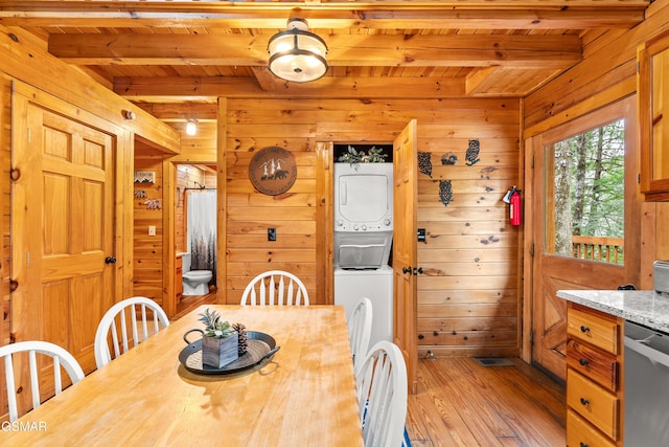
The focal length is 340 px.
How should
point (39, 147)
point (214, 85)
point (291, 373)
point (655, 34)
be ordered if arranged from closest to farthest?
1. point (291, 373)
2. point (655, 34)
3. point (39, 147)
4. point (214, 85)

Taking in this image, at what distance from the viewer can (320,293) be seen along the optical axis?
3.22 meters

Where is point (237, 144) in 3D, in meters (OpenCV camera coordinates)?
(-0.90, -0.73, 3.21)

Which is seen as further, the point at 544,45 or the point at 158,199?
the point at 158,199

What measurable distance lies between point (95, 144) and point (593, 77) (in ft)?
12.7

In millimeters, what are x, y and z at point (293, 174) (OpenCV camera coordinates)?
(-385, -458, 3201)

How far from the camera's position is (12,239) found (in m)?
2.14

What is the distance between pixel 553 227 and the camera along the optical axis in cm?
287

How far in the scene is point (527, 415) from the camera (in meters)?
2.27

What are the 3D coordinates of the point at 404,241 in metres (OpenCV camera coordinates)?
(0.57, 0.15, 2.81)

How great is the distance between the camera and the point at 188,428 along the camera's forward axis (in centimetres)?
88

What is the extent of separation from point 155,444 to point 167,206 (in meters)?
4.18

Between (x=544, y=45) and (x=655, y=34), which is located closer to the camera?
(x=655, y=34)

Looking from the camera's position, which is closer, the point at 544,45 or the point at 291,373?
the point at 291,373

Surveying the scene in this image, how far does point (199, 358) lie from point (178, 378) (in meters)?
0.15

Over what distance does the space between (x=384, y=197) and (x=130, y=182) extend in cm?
246

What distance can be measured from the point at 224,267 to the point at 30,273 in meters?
1.34

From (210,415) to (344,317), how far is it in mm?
1029

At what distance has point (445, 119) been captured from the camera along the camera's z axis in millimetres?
3277

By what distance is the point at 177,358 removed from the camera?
4.38ft

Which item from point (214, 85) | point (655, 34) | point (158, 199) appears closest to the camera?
point (655, 34)

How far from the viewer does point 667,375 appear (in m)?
1.19

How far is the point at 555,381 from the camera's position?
274cm
